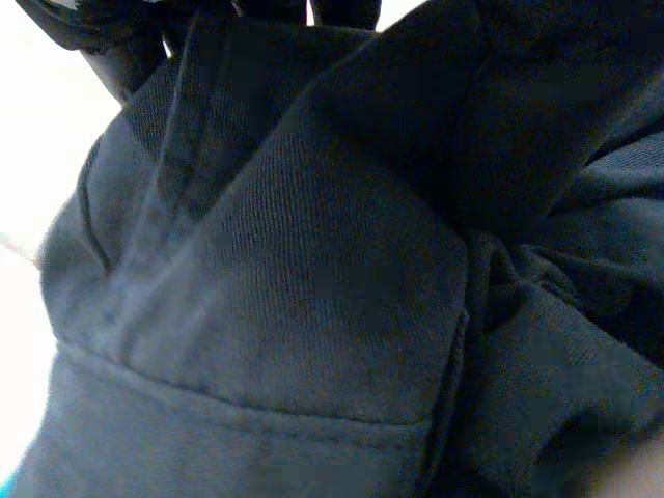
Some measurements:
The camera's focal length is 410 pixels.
<question>Tell me the distance from the viewpoint to point (19, 309). Tell me briefly.</question>
<answer>46.2 cm, roughly.</answer>
<question>What's the camera's distance to point (108, 106)? Tell me briefly.</question>
<answer>Approximately 49.0 cm.</answer>
<question>distance from camera to point (77, 149)? Tell me briefly.</question>
<answer>49.5 cm.</answer>
